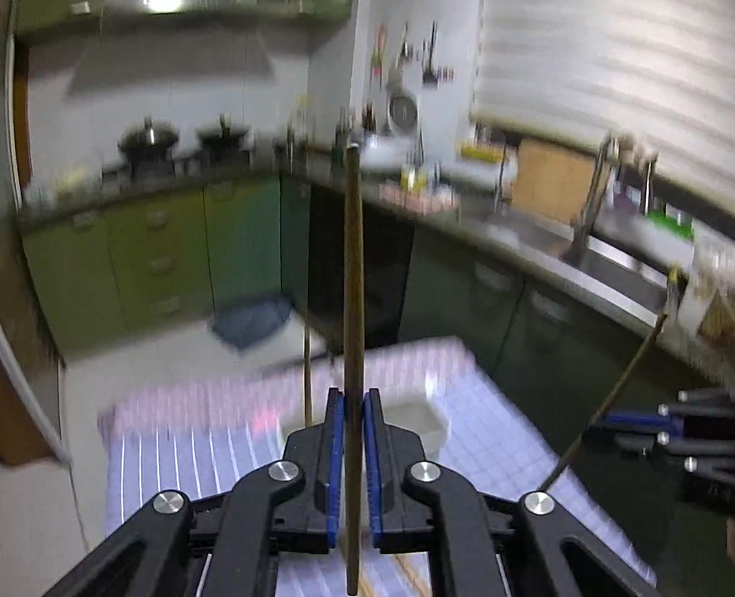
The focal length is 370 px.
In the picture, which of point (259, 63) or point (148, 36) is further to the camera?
point (259, 63)

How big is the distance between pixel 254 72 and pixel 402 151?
110.2cm

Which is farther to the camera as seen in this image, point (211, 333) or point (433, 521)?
point (211, 333)

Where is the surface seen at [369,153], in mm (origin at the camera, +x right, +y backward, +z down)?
(12, -1509, -630)

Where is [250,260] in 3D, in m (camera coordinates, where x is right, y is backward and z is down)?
(-0.605, -1.833, -0.203)

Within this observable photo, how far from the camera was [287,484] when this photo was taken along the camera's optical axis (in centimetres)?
7.2

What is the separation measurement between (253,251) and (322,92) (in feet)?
3.587

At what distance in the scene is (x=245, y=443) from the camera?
1.431 feet

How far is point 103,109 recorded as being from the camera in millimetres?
1357

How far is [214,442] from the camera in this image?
429 millimetres

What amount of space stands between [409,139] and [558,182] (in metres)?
0.751

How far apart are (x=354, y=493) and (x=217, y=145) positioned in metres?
1.870

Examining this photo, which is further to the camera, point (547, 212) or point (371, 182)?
point (371, 182)

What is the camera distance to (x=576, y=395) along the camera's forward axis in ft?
2.696

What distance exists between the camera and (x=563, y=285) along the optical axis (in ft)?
2.611

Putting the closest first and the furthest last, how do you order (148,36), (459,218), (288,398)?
1. (288,398)
2. (459,218)
3. (148,36)

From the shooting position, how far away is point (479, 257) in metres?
0.980

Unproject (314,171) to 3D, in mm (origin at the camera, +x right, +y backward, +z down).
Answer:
(-237, -1592, -578)

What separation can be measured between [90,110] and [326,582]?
2144mm

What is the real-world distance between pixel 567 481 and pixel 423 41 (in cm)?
186.0

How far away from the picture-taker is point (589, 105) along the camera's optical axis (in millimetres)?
1081

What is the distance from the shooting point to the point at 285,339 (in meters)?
1.833

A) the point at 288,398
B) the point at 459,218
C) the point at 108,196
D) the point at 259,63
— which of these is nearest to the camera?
the point at 288,398
